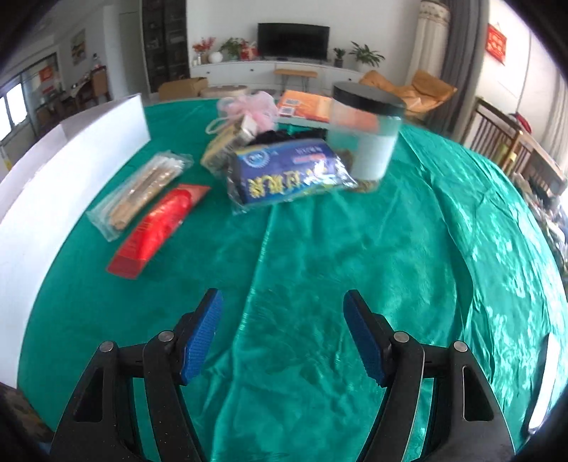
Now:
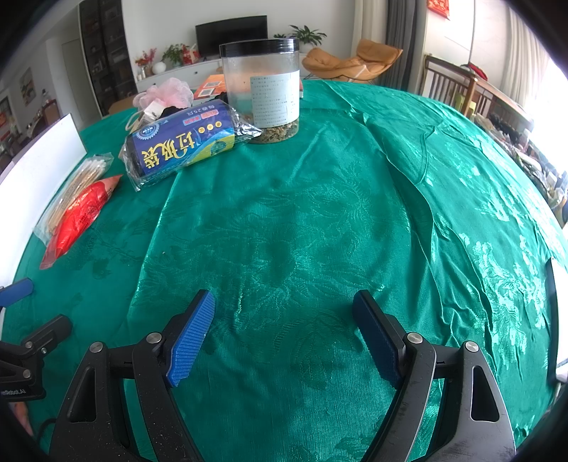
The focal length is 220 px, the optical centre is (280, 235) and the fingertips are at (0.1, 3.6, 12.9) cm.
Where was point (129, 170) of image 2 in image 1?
[232, 194]
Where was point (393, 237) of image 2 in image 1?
[445, 305]
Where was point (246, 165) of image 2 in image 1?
[340, 214]
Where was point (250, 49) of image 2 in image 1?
[363, 105]
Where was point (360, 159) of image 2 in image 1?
[427, 227]
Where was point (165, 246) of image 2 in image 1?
[270, 283]
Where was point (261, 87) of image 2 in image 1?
[366, 144]
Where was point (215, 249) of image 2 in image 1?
[319, 296]
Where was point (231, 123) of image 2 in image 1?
[335, 171]
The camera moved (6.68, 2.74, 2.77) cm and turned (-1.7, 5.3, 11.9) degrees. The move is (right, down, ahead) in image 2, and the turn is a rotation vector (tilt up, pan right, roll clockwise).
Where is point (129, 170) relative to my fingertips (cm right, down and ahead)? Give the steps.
In image 1: (232, 194)
Lens distortion: too large to triangulate
Depth by eye ≈ 15.4 cm
Right of the camera ≈ -13.3 cm
Down from the camera ≈ -5.8 cm
Offset = (right, down, depth) - fingertips = (-13.3, -5.8, 15.4) - (0.1, 3.6, 12.9) = (-13.4, -9.4, 2.5) cm
Between the fingers? no
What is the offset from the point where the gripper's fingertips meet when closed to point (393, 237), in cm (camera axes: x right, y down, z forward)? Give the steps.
In image 1: (445, 305)
Lens distortion: too large to triangulate
Depth by eye ≈ 14.1 cm
Right of the camera ≈ 7.9 cm
Down from the camera ≈ 0.1 cm
Offset = (right, down, depth) - fingertips = (7.9, 0.1, 14.1) - (0.1, 3.6, 12.9) = (7.8, -3.5, 1.2) cm
Between the fingers? no
